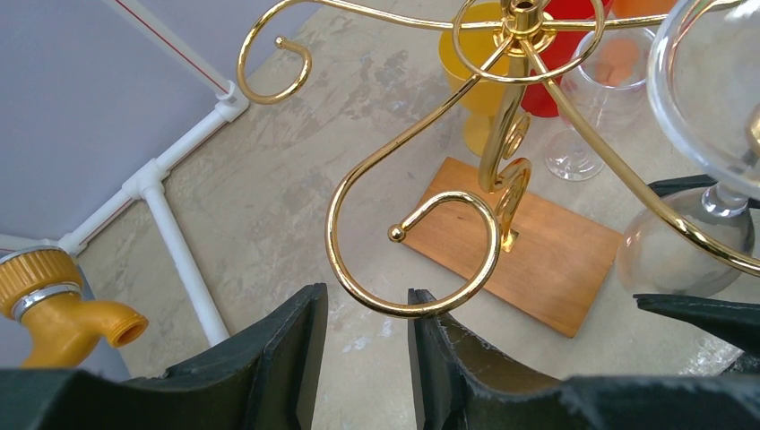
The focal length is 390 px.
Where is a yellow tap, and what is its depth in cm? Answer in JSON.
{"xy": [67, 322], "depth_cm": 20.3}
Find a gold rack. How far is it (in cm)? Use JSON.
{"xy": [526, 29], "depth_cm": 14.6}
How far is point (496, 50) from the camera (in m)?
0.15
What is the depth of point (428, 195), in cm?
47.0
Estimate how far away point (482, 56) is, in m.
0.37
